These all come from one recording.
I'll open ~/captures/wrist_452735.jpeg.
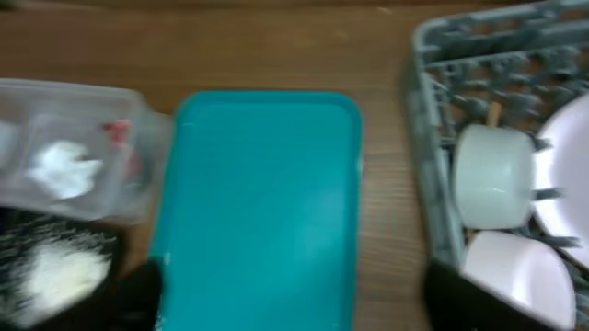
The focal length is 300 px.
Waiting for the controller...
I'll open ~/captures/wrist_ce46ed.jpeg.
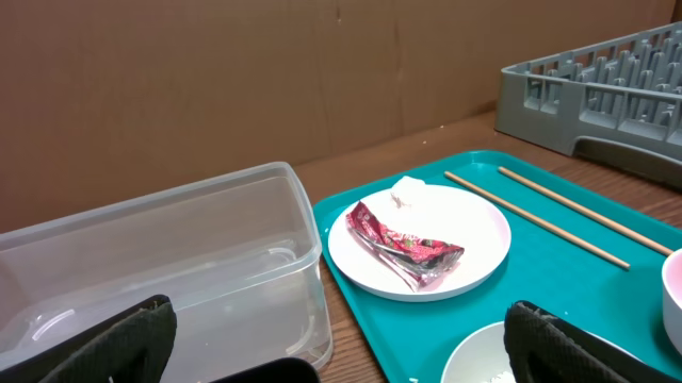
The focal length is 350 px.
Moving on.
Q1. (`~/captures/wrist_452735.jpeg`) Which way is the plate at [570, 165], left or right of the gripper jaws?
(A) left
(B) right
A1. (B)

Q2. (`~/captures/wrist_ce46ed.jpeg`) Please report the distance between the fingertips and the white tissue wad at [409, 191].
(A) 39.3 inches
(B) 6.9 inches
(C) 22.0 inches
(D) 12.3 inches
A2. (D)

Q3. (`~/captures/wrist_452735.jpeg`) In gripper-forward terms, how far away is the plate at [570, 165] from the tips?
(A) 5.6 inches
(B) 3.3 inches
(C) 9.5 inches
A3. (C)

